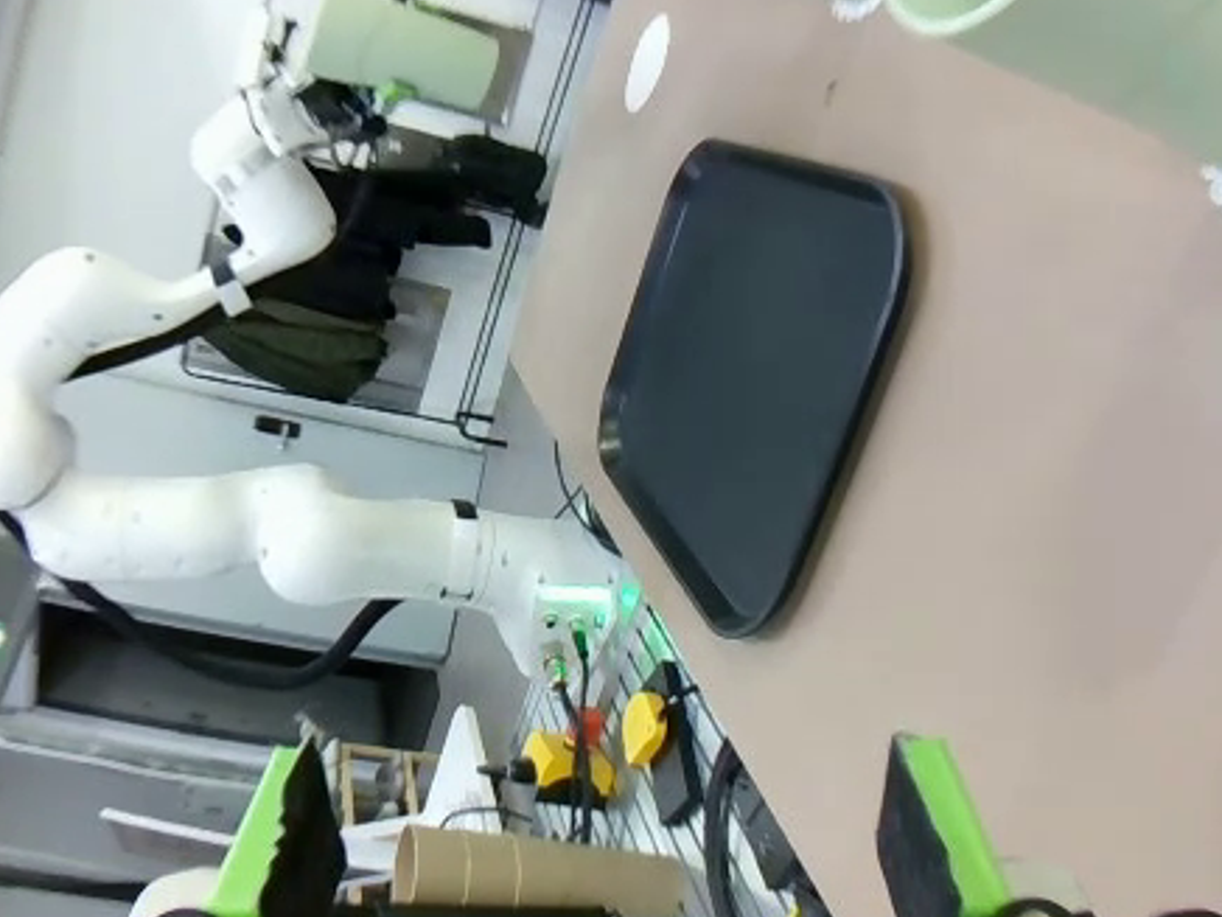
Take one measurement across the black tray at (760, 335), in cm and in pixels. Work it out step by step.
Actual size ≈ 26.4 cm
Opposite edges: (680, 580), (815, 167)
Apparent size = √((815 - 680)² + (580 - 167)²) = 435 px
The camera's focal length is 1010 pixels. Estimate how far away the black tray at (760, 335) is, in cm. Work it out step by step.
Depth = focal length · actual size / apparent size = 1010 · 26.4 / 435 = 61.3 cm
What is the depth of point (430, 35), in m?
0.85
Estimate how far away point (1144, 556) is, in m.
0.31
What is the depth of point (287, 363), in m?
4.09
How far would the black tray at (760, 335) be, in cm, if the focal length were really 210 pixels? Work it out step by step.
Depth = focal length · actual size / apparent size = 210 · 26.4 / 435 = 12.7 cm
